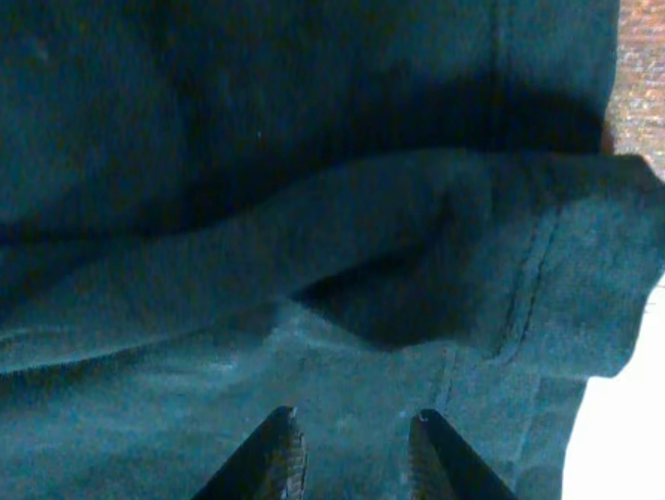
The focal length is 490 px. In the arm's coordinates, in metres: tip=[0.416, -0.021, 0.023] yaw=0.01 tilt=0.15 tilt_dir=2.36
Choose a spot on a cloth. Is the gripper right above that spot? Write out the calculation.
Cloth: at (257, 199)
Where the gripper would land: (365, 356)
Error right in the picture ≈ -0.027 m
Error up in the picture ≈ 0.039 m
Picture right, in the arm's axes = (cos(yaw), sin(yaw)) = (cos(0.01), sin(0.01)) = (1.000, 0.010)
Picture up, in the arm's axes = (-sin(yaw), cos(yaw)) = (-0.010, 1.000)
Move = error right * picture right + error up * picture up = -0.027 * (1.000, 0.010) + 0.039 * (-0.010, 1.000) = (-0.027, 0.039) m
Goal = tip + move = (0.416, -0.021) + (-0.027, 0.039) = (0.389, 0.018) m
Length of the move = sqrt((-0.027)^2 + 0.039^2) = 0.047 m
Lined up (within 0.02 m)? 0.047 >= 0.02, so no
